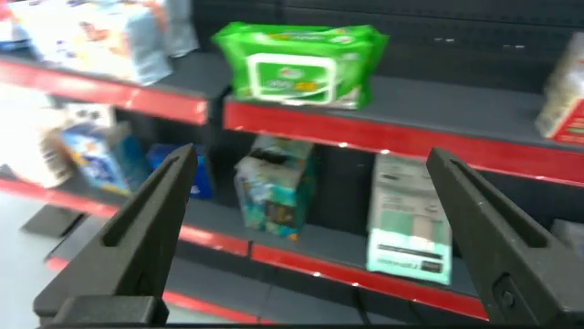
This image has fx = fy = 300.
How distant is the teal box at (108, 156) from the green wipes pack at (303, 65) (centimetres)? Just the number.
66.6

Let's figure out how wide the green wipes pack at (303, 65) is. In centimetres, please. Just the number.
10.5

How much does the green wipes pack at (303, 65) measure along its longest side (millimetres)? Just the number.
196

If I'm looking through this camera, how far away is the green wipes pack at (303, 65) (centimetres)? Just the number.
38.8

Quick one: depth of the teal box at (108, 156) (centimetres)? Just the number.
80.4

